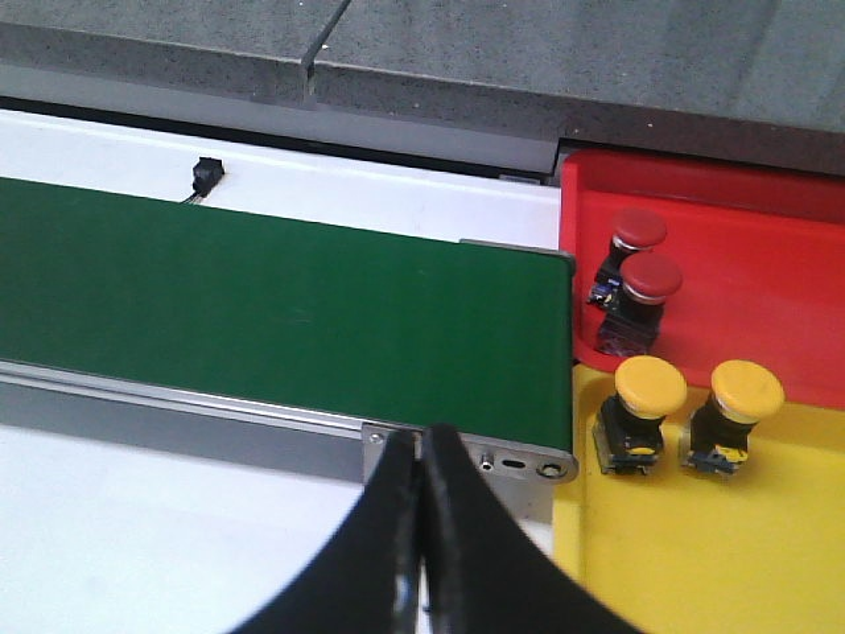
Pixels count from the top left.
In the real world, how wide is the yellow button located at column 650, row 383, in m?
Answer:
~0.037 m
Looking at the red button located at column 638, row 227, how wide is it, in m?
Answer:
~0.034 m
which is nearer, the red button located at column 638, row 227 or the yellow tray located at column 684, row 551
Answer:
the yellow tray
